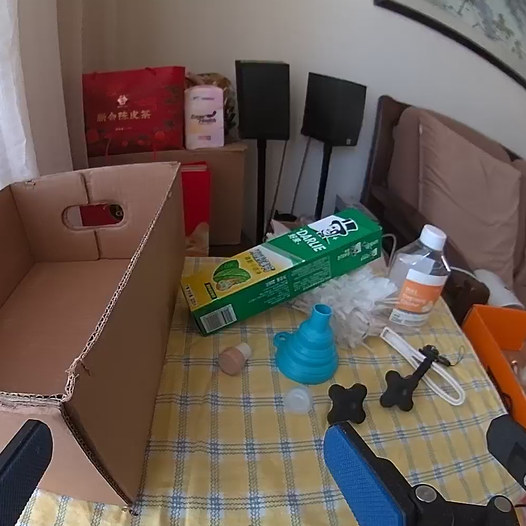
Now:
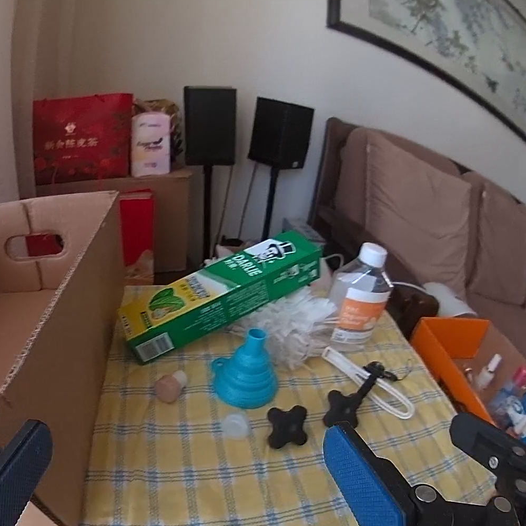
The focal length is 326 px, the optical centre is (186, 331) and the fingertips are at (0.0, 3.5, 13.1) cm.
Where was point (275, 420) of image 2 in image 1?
[336, 397]
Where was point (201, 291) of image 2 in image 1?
[266, 264]
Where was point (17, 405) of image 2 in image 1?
[94, 373]
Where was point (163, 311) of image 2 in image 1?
[228, 282]
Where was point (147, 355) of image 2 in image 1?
[211, 327]
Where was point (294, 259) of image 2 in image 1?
[357, 236]
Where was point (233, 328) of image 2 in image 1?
[295, 303]
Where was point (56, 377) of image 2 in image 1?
[129, 345]
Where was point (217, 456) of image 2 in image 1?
[278, 430]
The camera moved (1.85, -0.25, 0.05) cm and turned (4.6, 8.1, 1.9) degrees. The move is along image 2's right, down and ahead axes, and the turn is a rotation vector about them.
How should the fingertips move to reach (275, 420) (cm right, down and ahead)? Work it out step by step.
Match in image 1: (336, 397)
Lens distortion: too large to triangulate
Depth by eye ≈ 26.3 cm
Right of the camera ≈ 7.5 cm
Down from the camera ≈ 7.6 cm
Offset = (right, down, depth) - fingertips = (7.5, 7.6, 26.3) - (0.0, 3.5, 13.1) = (7.5, 4.1, 13.2) cm
Between the fingers? no
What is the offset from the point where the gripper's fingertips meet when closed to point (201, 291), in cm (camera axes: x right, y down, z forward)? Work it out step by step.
Match in image 1: (266, 264)
Lens distortion: too large to triangulate
Depth by eye ≈ 33.7 cm
Right of the camera = (x - centre x) * depth / focal length = (201 - 186) * 33.7 / 326 = 1.6 cm
Down from the camera = (y - centre y) * depth / focal length = (291 - 331) * 33.7 / 326 = -4.1 cm
Offset = (right, down, depth) - fingertips = (1.6, -4.1, 33.7) - (0.0, 3.5, 13.1) = (1.6, -7.6, 20.6) cm
Between the fingers? no
